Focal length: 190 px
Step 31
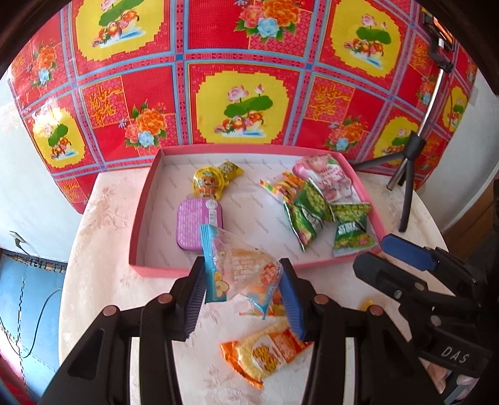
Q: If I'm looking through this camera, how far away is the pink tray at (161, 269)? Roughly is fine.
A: From the lens, the pink tray at (161, 269) is about 14 cm away.
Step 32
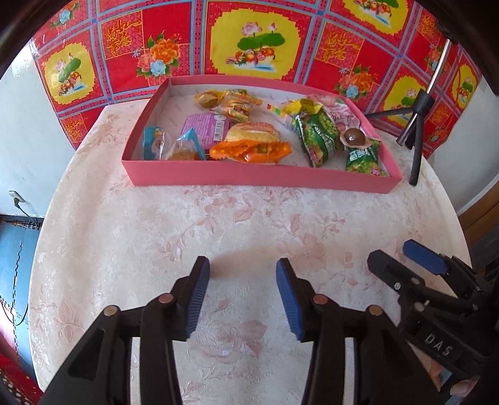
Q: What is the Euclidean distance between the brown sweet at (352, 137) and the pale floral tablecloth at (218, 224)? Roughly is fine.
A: Measured in 3D, the distance from the brown sweet at (352, 137) to the pale floral tablecloth at (218, 224) is 16 cm.
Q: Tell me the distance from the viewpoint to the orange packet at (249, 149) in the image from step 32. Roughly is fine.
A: The depth of the orange packet at (249, 149) in the image from step 32 is 12 cm.
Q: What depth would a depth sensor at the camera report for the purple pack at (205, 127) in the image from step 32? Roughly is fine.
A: The purple pack at (205, 127) in the image from step 32 lies at roughly 17 cm from the camera.
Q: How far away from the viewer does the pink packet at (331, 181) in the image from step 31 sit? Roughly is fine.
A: The depth at the pink packet at (331, 181) in the image from step 31 is 24 cm.
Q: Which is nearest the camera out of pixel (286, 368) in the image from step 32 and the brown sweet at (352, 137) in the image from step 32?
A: Comparing pixel (286, 368) in the image from step 32 and the brown sweet at (352, 137) in the image from step 32, the smaller distance from the camera belongs to pixel (286, 368) in the image from step 32.
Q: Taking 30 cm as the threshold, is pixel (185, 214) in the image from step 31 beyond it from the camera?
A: no
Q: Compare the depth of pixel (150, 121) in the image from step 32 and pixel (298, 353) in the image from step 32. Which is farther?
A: Comparing pixel (298, 353) in the image from step 32 and pixel (150, 121) in the image from step 32, the more distant object is pixel (150, 121) in the image from step 32.
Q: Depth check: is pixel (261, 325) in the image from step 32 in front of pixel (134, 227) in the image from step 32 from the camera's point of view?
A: yes
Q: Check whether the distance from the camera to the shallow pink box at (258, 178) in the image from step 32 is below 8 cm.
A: no
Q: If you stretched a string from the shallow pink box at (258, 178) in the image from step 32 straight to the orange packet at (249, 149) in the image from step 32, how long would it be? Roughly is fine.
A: A string stretched from the shallow pink box at (258, 178) in the image from step 32 to the orange packet at (249, 149) in the image from step 32 would measure 4 cm.
